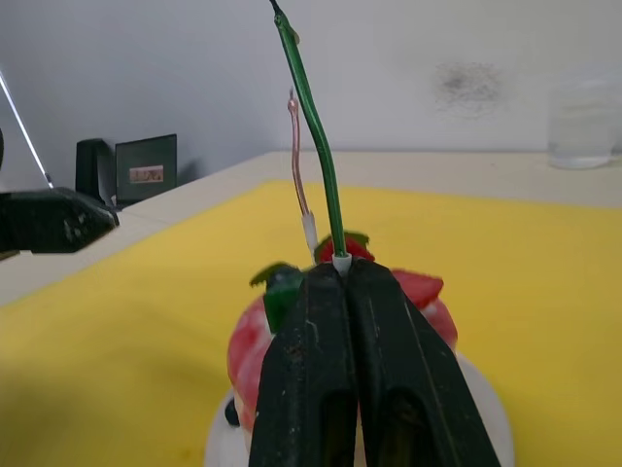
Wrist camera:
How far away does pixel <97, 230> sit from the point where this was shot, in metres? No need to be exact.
0.16 metres
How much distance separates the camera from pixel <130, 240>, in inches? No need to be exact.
19 inches
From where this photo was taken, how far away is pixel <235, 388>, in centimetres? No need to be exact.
13 centimetres
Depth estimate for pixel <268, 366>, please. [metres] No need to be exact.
0.06 metres
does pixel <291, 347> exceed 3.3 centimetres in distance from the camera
yes
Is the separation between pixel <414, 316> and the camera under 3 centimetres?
no
